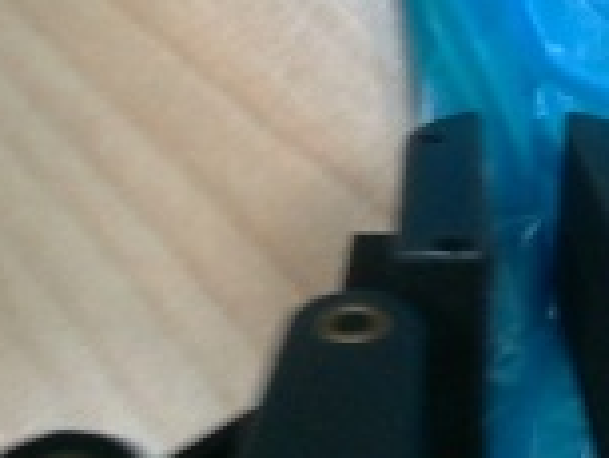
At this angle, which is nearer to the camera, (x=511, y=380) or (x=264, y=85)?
(x=511, y=380)

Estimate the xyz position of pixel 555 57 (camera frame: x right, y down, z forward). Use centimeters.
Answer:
(2.9, -2.0, 9.7)

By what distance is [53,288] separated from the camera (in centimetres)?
12.0

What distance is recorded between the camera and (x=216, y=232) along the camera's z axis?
11.7cm

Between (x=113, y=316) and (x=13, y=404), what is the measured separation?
16 mm

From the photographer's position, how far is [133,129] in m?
0.12

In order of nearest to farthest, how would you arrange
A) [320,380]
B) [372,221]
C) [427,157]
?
1. [320,380]
2. [427,157]
3. [372,221]

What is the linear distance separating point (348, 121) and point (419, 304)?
1.87 inches

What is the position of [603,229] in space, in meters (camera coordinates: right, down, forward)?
(0.027, 0.000, 0.077)

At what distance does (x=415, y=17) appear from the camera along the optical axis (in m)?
0.11

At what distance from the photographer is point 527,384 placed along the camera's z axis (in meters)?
0.09

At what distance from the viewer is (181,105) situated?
0.402 ft

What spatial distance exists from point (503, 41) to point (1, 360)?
7.5cm

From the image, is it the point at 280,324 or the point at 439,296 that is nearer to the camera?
the point at 439,296

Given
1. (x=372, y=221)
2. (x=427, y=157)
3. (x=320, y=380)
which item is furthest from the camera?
(x=372, y=221)

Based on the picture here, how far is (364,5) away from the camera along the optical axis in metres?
0.12

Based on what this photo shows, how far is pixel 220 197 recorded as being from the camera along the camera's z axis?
11.8 cm

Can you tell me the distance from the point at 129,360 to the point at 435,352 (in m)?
0.05

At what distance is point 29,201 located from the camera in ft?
0.40

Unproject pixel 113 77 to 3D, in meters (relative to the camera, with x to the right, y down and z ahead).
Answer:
(-0.026, -0.021, 0.125)

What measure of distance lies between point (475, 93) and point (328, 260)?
30 mm

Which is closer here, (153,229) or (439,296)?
(439,296)
